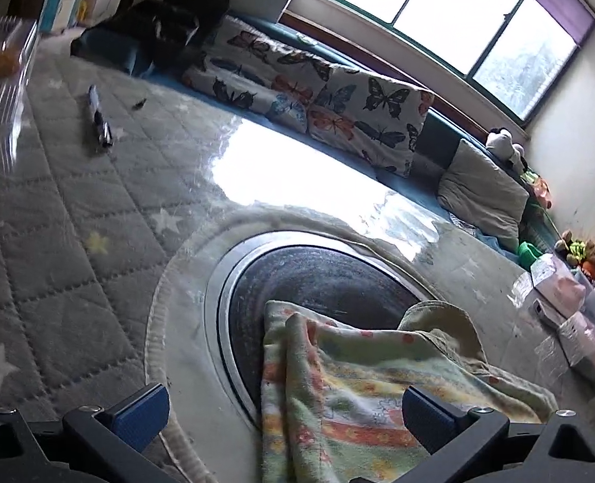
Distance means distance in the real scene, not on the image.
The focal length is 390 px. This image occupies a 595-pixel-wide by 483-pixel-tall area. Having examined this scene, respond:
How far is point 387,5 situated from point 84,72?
8.373 ft

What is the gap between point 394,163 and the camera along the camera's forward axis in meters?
1.868

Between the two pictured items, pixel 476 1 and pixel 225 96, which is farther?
pixel 476 1

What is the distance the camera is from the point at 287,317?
0.242 m

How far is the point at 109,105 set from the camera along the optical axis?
1.215 ft

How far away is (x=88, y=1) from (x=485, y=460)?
14.055 feet

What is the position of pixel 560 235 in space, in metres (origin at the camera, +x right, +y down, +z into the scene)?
(1.608, -0.093, 1.951)

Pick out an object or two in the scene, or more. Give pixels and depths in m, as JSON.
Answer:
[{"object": "sofa", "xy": [334, 88], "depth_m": 1.736}, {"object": "pen", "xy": [98, 113], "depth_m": 0.329}, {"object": "round black plate", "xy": [325, 283], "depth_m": 0.309}]

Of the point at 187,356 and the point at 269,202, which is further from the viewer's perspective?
the point at 269,202

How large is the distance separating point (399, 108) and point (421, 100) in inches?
5.13

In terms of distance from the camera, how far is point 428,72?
244.4 centimetres

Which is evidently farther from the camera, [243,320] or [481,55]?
[481,55]

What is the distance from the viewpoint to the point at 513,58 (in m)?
2.405

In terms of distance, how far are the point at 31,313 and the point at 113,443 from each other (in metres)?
0.134

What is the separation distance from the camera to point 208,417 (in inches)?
6.81

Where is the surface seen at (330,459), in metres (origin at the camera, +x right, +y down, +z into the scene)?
(0.017, 0.105, 0.165)

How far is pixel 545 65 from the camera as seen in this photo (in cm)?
239.3

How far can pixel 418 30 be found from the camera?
238.4cm
